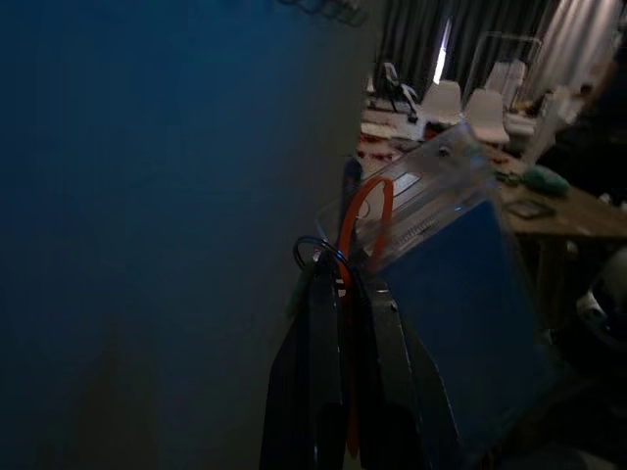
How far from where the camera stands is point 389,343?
3.05 inches

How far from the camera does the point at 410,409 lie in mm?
67

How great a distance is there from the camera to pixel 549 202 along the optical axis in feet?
2.870

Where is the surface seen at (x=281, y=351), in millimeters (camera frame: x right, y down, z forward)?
(-7, 23, 81)

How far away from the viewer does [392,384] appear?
0.070 metres

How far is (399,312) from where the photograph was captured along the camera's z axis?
0.085 metres

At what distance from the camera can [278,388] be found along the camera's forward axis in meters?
0.072

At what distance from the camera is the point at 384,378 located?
0.233 feet

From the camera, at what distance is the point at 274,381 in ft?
0.244

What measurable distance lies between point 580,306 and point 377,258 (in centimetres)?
31.3

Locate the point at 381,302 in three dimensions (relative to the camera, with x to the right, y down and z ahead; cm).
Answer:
(1.5, 1.5, 8.8)

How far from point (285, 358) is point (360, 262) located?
0.039 m

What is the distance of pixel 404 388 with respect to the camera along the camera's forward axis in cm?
7.0

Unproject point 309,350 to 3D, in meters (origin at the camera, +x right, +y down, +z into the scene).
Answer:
(-0.001, 0.022, 0.076)

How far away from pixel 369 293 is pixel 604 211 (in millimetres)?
1018
